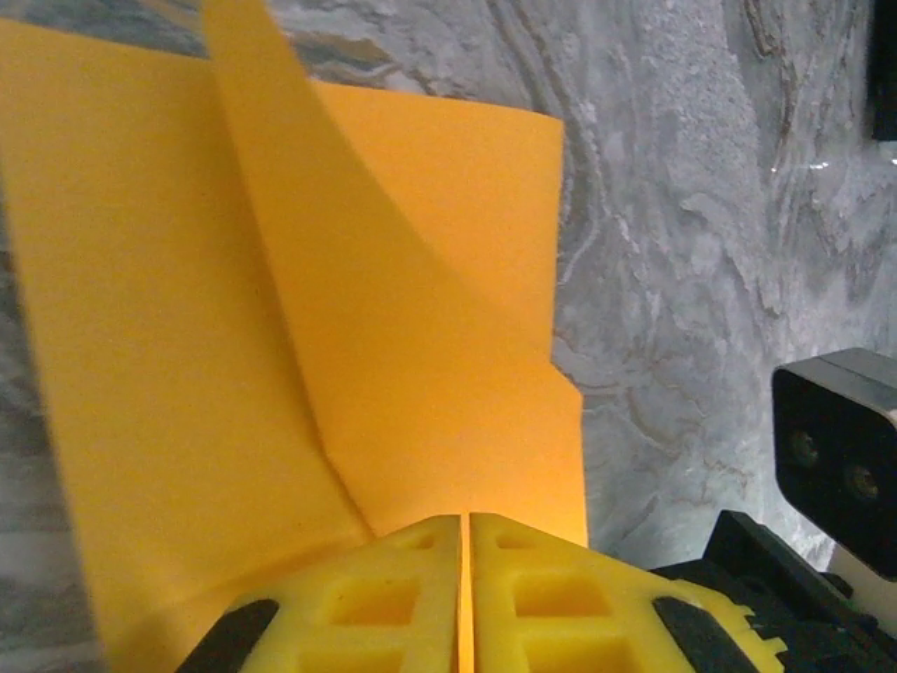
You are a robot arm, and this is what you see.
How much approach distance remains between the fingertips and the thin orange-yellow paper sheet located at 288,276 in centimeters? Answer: 1.0
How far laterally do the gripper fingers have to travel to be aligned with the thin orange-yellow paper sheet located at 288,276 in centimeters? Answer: left: 2.7
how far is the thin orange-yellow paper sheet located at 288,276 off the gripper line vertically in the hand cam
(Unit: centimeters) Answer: up: 4.4
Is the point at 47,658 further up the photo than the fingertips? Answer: no
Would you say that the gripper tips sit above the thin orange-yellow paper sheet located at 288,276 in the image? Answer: no
